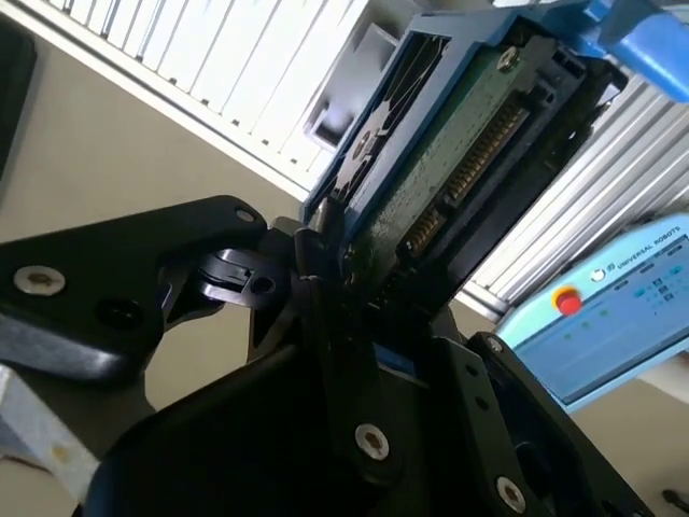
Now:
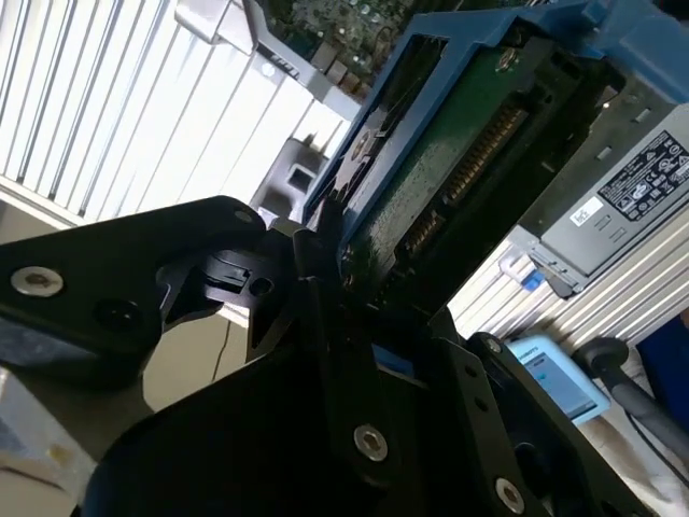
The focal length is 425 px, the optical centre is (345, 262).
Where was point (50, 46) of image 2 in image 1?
out of view
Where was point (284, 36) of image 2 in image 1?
out of view
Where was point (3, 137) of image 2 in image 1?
out of view
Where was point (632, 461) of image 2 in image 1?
out of view
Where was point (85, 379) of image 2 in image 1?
on the gripper
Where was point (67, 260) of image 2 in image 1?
on the gripper
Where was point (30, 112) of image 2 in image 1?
out of view
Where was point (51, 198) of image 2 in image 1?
[104, 37]
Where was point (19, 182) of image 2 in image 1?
[66, 13]
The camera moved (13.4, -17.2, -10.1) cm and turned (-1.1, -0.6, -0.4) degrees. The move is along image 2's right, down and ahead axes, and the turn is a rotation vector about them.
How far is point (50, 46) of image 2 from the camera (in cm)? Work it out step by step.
In image 1: out of view, so can't triangulate
Estimated depth ~ 46.6 cm
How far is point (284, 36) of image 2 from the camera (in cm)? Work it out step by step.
In image 1: out of view, so can't triangulate
Estimated depth ~ 42.7 cm
